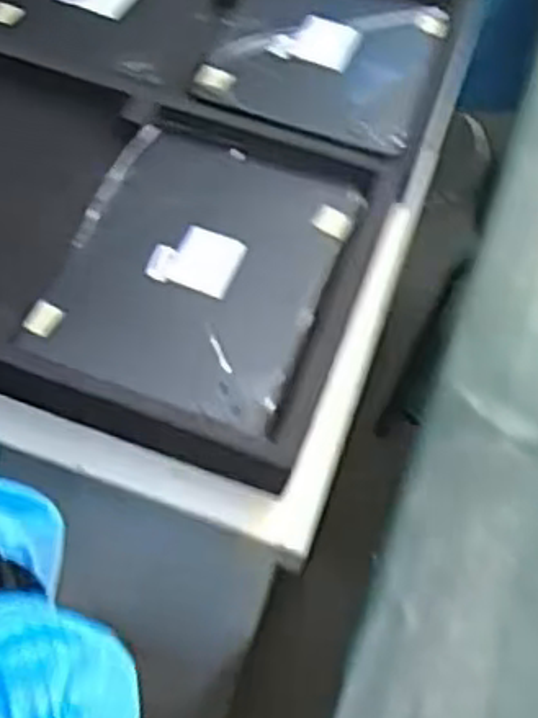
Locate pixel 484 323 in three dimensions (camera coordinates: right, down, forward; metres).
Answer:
(0.120, -0.021, 0.576)

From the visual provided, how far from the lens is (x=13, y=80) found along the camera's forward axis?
0.79 metres

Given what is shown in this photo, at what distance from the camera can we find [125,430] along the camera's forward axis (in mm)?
638

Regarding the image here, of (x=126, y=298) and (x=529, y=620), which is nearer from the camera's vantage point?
(x=529, y=620)

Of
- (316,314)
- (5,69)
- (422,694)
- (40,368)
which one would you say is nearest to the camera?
(422,694)

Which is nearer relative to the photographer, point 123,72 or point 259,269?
point 259,269

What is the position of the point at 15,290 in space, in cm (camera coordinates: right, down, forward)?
(-17.1, -4.6, 67.8)

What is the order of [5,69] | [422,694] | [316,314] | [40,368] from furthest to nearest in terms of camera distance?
[5,69]
[316,314]
[40,368]
[422,694]

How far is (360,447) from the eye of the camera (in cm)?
133.5

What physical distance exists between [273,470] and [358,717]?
0.19 meters

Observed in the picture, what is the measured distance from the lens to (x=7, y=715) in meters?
0.35

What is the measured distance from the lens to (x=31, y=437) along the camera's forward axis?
24.76 inches

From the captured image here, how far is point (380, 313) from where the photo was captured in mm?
752

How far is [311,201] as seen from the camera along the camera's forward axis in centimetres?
76.3

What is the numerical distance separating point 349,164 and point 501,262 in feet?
0.66

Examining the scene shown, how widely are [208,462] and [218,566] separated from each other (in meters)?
0.07

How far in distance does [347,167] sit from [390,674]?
1.382 ft

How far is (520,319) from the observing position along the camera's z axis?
0.58m

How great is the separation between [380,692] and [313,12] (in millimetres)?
628

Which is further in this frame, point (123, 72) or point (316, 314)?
point (123, 72)

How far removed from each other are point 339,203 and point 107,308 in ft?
0.68

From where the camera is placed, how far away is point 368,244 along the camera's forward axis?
0.76 meters

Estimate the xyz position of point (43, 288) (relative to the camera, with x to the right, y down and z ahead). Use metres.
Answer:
(-0.152, -0.047, 0.678)
